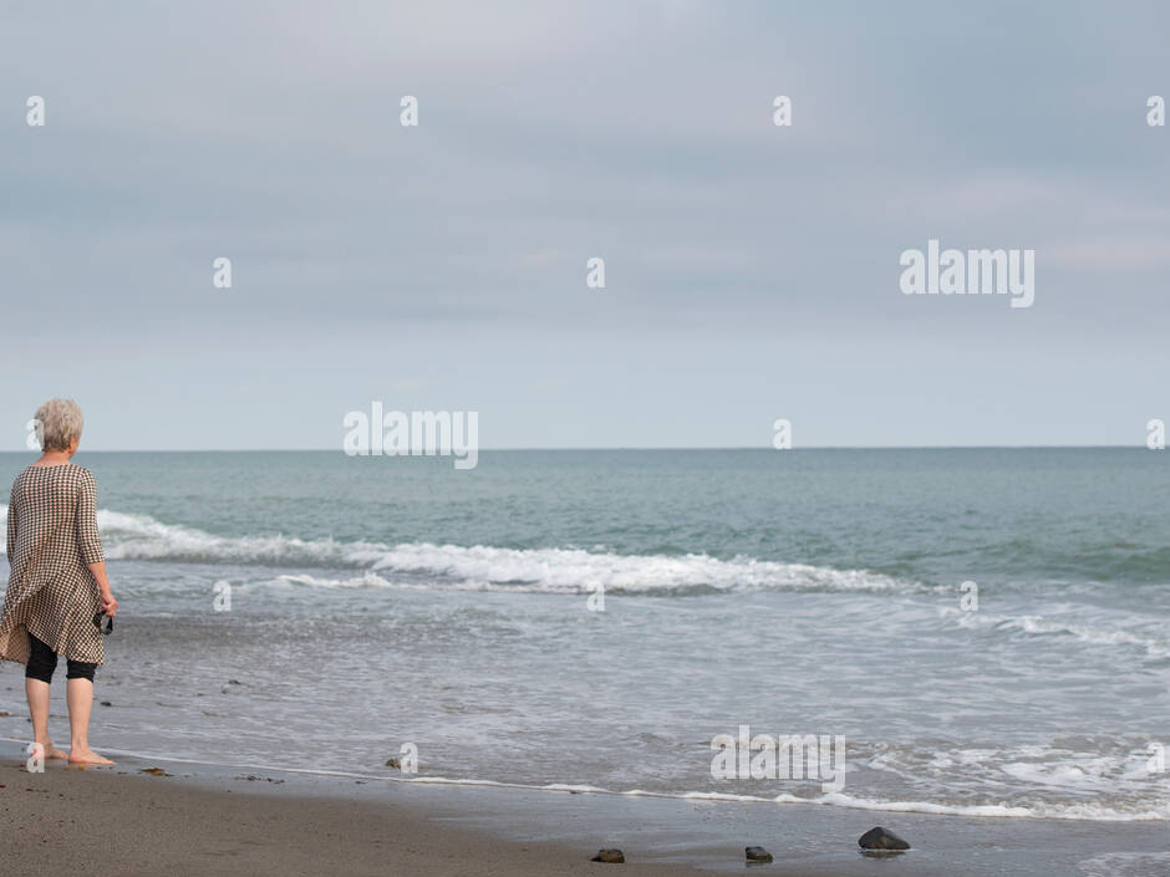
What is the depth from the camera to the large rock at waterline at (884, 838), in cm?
654.7
